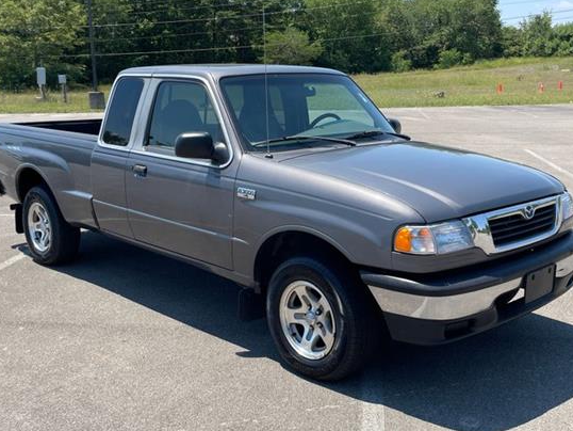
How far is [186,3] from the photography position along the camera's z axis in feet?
250

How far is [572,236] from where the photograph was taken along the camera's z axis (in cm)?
418

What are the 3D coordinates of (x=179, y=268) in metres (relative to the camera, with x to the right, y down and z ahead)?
(-1.04, 0.51, 6.23)

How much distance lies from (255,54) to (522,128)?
197ft

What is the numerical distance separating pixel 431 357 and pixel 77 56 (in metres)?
68.5

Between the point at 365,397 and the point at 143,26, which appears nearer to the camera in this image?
the point at 365,397

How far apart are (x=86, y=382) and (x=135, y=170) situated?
5.52 feet

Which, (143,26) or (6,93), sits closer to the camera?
(6,93)

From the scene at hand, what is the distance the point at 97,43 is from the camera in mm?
71583

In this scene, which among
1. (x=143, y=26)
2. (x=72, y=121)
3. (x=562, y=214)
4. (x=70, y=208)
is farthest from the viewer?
(x=143, y=26)

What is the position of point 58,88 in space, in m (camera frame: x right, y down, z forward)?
(-21.06, -11.74, 59.00)

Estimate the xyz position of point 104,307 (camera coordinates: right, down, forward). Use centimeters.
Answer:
(-146, 74, 519)

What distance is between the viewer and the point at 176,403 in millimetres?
3639

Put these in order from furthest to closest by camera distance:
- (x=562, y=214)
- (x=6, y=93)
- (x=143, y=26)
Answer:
(x=143, y=26), (x=6, y=93), (x=562, y=214)

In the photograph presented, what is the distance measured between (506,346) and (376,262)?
1.49m

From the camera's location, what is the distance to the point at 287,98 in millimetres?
4809

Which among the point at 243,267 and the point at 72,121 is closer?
the point at 243,267

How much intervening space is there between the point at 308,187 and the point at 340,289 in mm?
628

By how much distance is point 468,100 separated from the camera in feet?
117

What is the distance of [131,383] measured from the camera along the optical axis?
3891mm

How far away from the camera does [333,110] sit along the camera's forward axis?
510 centimetres

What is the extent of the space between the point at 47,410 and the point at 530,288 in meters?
2.81

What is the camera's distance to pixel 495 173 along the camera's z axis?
3.99 m
